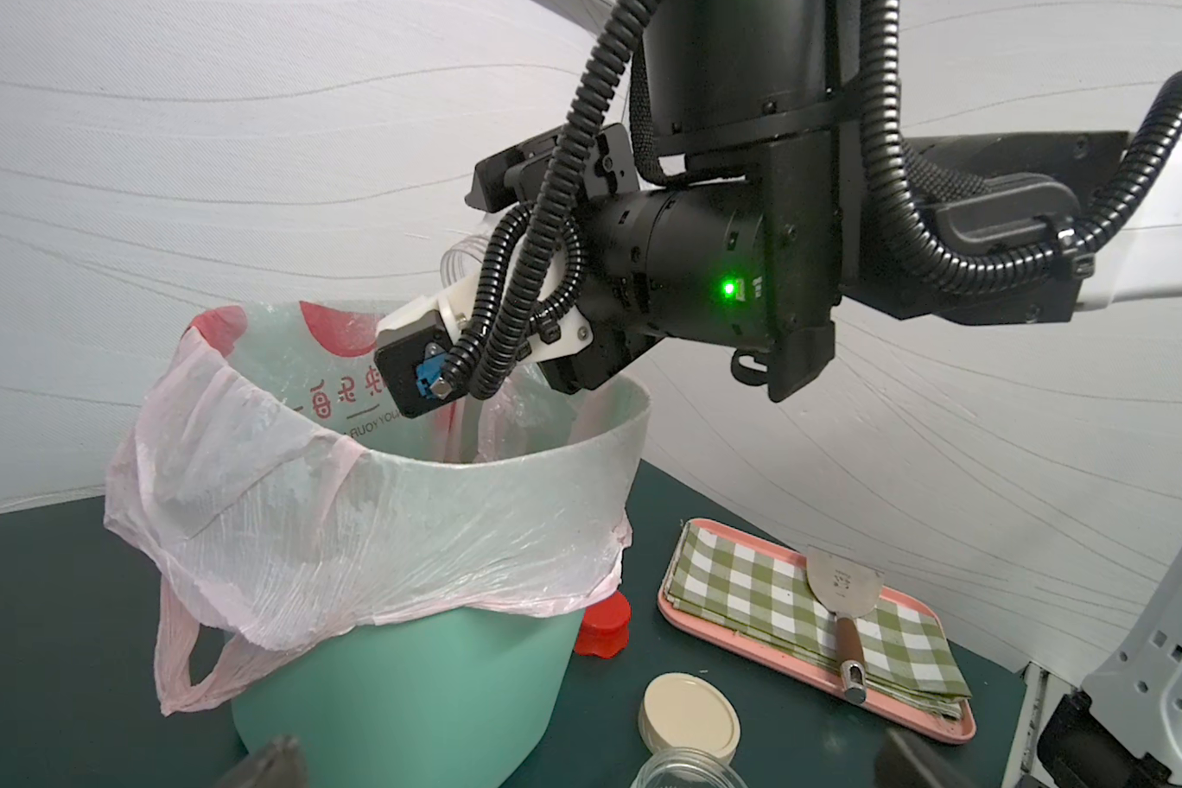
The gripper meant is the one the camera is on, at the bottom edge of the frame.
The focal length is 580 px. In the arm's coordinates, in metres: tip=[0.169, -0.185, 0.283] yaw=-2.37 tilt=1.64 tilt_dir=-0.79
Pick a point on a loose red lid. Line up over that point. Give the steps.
Loose red lid: at (604, 624)
Where the gripper would land: below the image
Offset right in the image: about 0.067 m
Offset up in the image: about 0.341 m
Image right, in the arm's axes = (cos(yaw), sin(yaw)) = (cos(-2.37), sin(-2.37)) = (-0.717, -0.697)
Image up, in the arm's axes = (-sin(yaw), cos(yaw)) = (0.697, -0.717)
Move = offset right * image right + offset up * image up = 0.067 * (-0.717, -0.697) + 0.341 * (0.697, -0.717) = (0.190, -0.291) m
Target = tip + move = (0.169, -0.185) + (0.190, -0.291) = (0.359, -0.476) m
Distance to move = sqrt(0.190^2 + (-0.291)^2) = 0.348 m
Lined up to begin with (within 0.02 m)? 0.348 >= 0.02, so no
